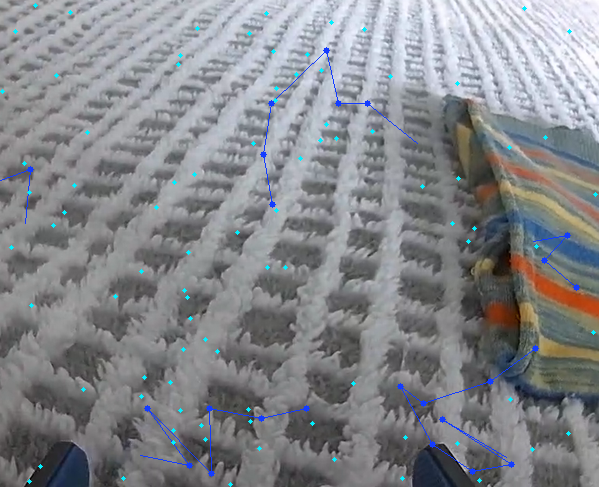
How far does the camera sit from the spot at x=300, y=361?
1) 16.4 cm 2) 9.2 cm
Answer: 1)
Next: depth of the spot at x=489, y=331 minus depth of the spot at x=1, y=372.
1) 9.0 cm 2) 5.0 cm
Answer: 2)
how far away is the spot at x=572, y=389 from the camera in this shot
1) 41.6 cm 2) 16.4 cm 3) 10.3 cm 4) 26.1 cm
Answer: 2)
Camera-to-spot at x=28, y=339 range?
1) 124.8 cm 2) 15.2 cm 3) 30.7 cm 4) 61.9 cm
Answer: 2)
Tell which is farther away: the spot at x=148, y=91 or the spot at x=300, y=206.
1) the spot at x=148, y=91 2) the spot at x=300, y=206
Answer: 1)
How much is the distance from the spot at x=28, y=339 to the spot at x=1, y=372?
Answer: 1.7 cm
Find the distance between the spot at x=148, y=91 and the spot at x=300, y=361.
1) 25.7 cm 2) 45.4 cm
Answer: 1)
